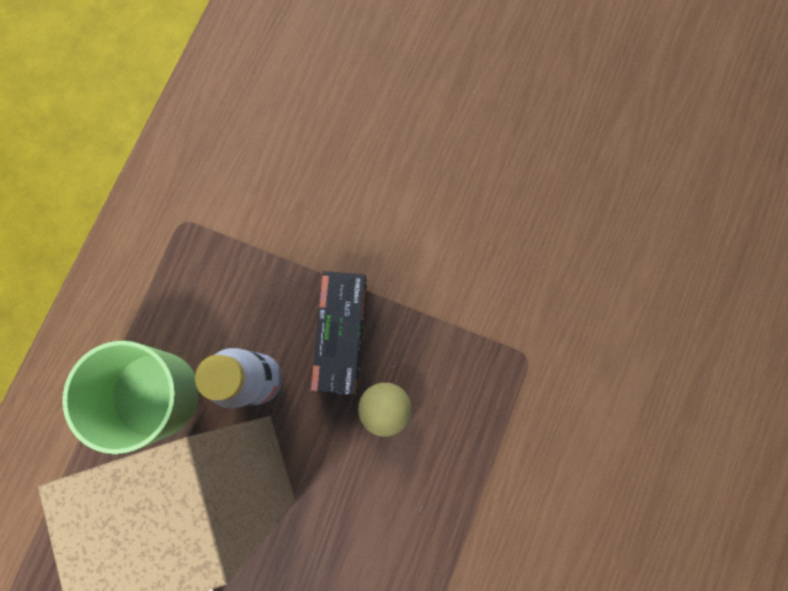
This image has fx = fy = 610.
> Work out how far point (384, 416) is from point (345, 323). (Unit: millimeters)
roughly 80 mm
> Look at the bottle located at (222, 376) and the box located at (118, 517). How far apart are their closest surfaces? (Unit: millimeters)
roughly 12 mm
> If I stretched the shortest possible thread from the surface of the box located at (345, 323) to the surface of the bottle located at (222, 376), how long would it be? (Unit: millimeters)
roughly 29 mm
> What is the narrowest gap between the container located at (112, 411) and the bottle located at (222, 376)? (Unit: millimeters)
roughly 24 mm
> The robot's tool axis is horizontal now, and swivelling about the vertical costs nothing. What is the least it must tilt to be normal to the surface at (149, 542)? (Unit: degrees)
roughly 90 degrees
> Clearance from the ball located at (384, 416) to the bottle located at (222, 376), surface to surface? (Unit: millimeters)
roughly 69 mm
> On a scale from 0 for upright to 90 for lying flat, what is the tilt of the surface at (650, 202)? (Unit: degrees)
roughly 90 degrees
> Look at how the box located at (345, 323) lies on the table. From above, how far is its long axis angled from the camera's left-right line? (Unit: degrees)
roughly 85 degrees
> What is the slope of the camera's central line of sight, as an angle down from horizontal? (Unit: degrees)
roughly 82 degrees
